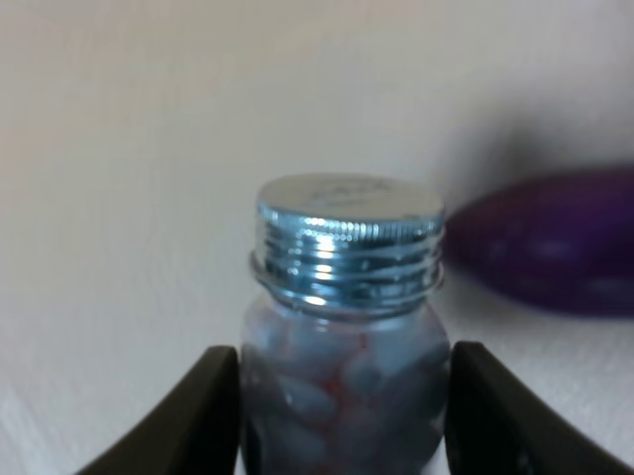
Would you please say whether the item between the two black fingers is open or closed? Closed, with its lid on
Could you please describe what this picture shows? A clear bottle with a silvery metal screw cap and pale and reddish contents sits between two black gripper fingers, with a dark purple, rounded object to its right on a light surface.
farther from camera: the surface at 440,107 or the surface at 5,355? the surface at 5,355
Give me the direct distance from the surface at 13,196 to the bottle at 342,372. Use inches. 6.9 inches
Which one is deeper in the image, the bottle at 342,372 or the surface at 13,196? the surface at 13,196
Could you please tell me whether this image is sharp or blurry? The image is rather soft and blurry overall.
